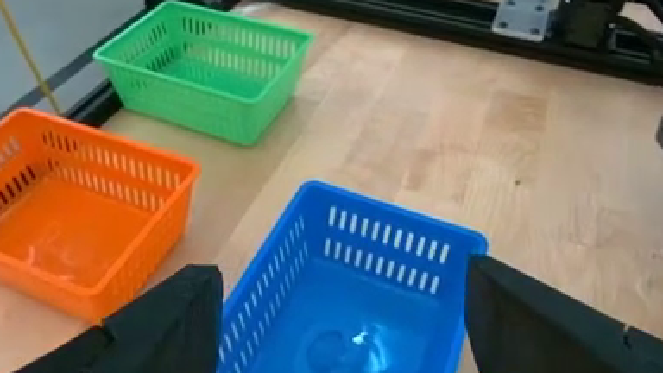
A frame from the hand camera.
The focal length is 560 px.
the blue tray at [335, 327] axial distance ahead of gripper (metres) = 0.184
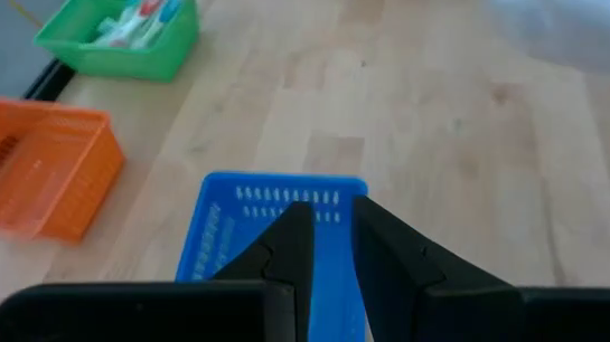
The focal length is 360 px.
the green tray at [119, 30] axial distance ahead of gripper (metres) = 0.312
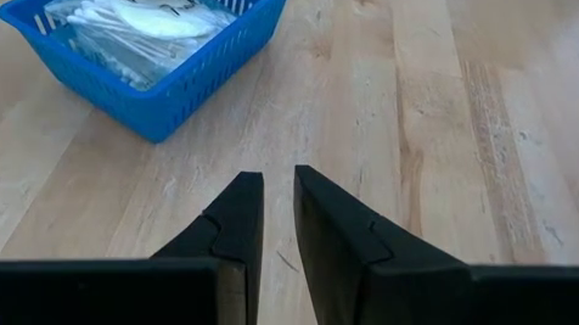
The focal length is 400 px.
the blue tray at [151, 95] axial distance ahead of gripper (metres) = 0.071
